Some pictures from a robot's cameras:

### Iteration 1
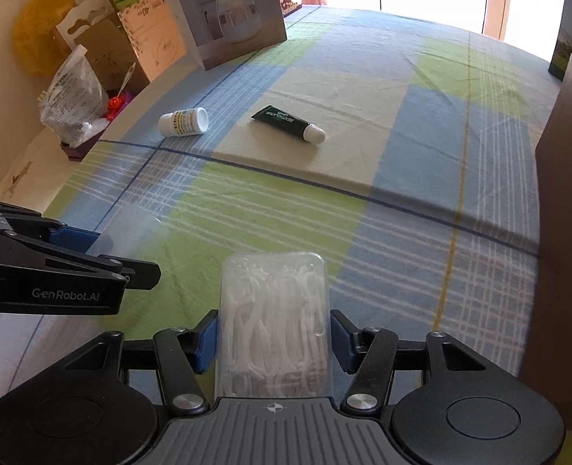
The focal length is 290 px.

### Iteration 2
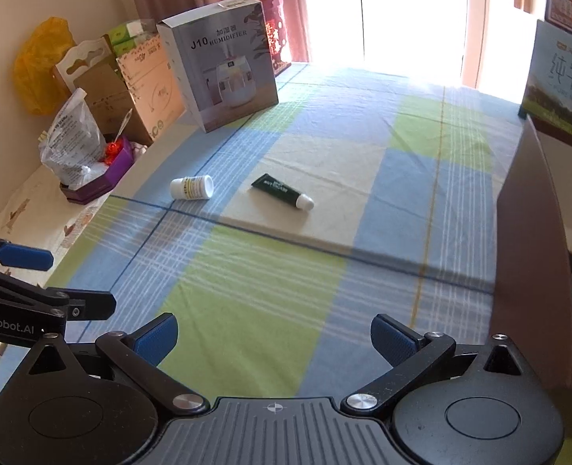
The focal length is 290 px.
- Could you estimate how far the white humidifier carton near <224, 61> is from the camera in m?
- 0.343 metres
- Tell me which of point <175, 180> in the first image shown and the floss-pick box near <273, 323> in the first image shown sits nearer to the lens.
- the floss-pick box near <273, 323> in the first image shown
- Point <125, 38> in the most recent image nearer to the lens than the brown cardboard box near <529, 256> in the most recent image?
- no
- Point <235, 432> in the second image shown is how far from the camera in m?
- 0.046 metres
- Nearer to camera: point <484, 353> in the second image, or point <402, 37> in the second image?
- point <484, 353> in the second image
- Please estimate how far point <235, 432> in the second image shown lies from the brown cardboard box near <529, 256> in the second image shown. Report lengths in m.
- 0.204 metres
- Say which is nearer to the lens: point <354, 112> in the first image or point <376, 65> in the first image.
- point <354, 112> in the first image
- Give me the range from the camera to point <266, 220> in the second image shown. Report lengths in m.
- 0.288 metres
